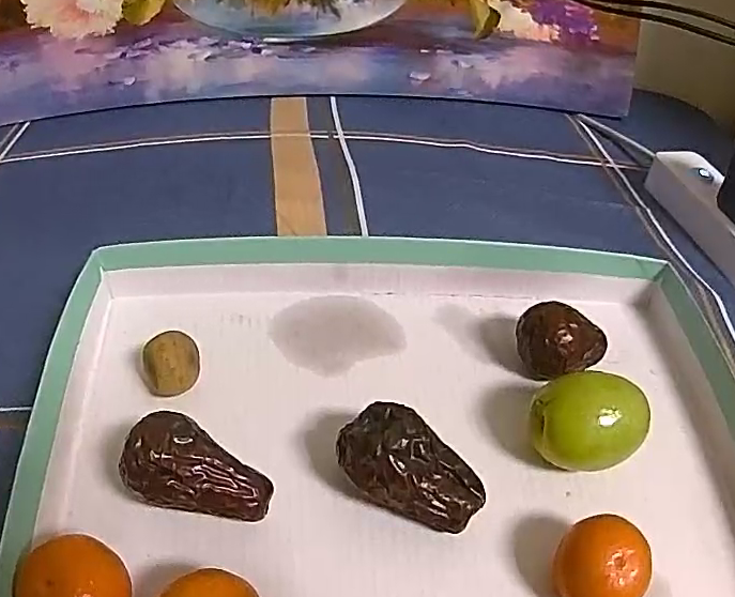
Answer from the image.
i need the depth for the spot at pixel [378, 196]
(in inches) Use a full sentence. Measured from the camera, the spot at pixel [378, 196] is 14.9 in away.
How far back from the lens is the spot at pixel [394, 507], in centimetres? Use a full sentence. Along the camera's viewing axis, the spot at pixel [394, 507] is 22.7 cm out.
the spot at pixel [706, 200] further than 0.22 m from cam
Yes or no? yes
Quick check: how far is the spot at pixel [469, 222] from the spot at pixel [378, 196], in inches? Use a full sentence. Measured point to point, the spot at pixel [469, 222] and the spot at pixel [378, 196] are 2.1 in apart.
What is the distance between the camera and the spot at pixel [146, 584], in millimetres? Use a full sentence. The distance between the lens and the spot at pixel [146, 584] is 199 mm.
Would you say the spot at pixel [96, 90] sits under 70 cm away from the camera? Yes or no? yes
